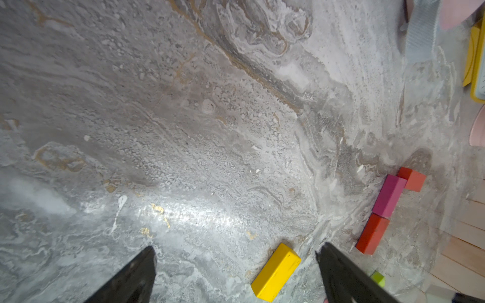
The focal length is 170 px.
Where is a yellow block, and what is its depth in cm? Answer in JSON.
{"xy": [282, 264], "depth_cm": 18.7}
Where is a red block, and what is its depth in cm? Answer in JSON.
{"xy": [374, 229], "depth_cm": 26.0}
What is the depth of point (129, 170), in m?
0.115
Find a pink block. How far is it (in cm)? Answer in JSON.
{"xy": [394, 183], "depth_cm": 24.9}
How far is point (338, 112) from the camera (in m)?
0.181
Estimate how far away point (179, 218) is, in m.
0.138
